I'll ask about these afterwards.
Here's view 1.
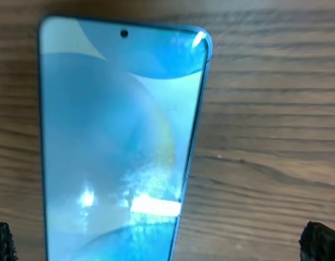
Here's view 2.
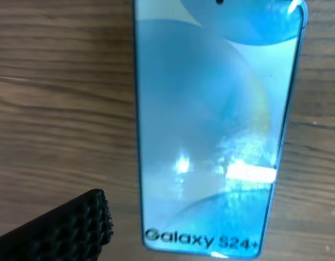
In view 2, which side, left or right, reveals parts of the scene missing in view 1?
left
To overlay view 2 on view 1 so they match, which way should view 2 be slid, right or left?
left
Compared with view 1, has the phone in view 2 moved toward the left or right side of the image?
right
